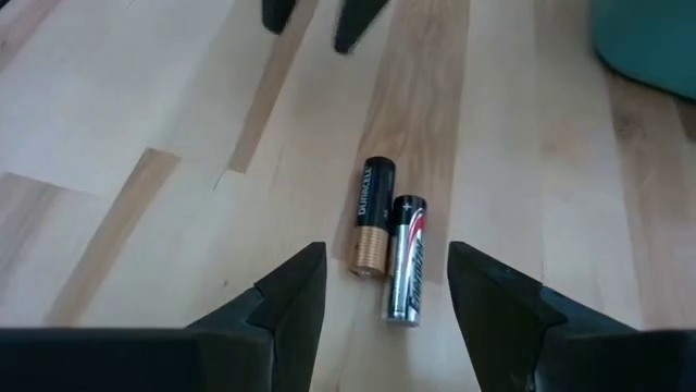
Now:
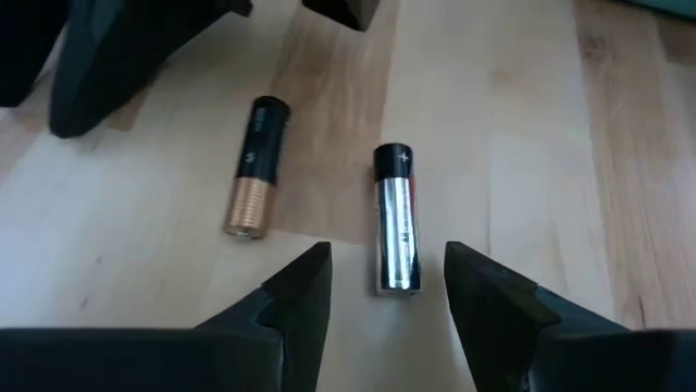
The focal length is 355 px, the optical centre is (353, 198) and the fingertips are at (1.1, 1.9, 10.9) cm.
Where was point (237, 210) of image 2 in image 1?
[361, 253]
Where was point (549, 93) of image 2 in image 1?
[589, 163]
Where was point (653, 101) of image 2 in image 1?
[676, 175]
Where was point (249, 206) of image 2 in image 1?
[370, 250]
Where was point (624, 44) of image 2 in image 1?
[651, 123]
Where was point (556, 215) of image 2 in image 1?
[598, 271]
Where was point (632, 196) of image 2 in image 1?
[661, 260]
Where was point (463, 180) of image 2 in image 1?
[522, 236]
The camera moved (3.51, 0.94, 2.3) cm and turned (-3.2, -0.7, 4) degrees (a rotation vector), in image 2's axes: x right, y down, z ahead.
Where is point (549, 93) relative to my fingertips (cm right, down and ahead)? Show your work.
Match in image 1: (589, 163)
Lens distortion: small
Without the rotation = (589, 163) rotated by (3.2, 0.7, -4) degrees = (594, 126)
Parallax in x = 594 - 549 = 45 px
Pixels from centre = 594 - 353 = 241 px
Depth = (focal length · move right - pixels from centre · move ahead) / parallax = (355 · 3.51 - 241 · 2.3) / 45 = (1246.05 - 554.3) / 45 = 691.75 / 45 = 15.4 cm
Right of the camera = (x - centre x) · depth / focal length = (549 - 353) · 15.4 / 355 = 8.5 cm
Down from the camera = (y - centre y) · depth / focal length = (93 - 198) · 15.4 / 355 = -4.6 cm
From the fingertips = (right, down, depth) - fingertips = (8.5, -4.6, 15.4) - (1.1, 1.9, 10.9) = (7.4, -6.5, 4.5) cm
Would closing now pinch that exact spot? no
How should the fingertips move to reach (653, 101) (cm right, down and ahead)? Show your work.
Match in image 1: (676, 175)
Lens distortion: small
Without the rotation = (676, 175) rotated by (3.2, 0.7, -4) degrees = (683, 132)
Parallax in y = 132 - 101 = 31 px
Pixels from centre = 132 - 198 = -66 px
Depth = (focal length · move down - pixels from centre · move ahead) / parallax = (355 · 0.94 - (-66) · 2.3) / 31 = (333.7 - (-151.8)) / 31 = 485.5 / 31 = 15.7 cm
Right of the camera = (x - centre x) · depth / focal length = (653 - 353) · 15.7 / 355 = 13.3 cm
Down from the camera = (y - centre y) · depth / focal length = (101 - 198) · 15.7 / 355 = -4.3 cm
From the fingertips = (right, down, depth) - fingertips = (13.3, -4.3, 15.7) - (1.1, 1.9, 10.9) = (12.2, -6.2, 4.8) cm
Would closing now pinch that exact spot? no
